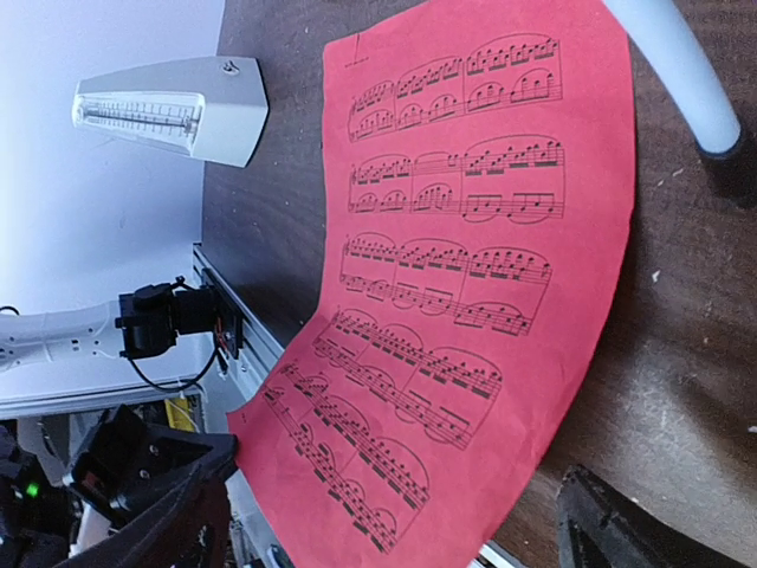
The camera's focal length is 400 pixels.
Operator: Does hugging the right side of the frame give more or less clearance from the white metronome located at (201, 107) than hugging the left side?
Robot: more
Operator: Is the gripper's right side, from the camera's view, the side facing the white metronome located at (201, 107)?
Robot: no
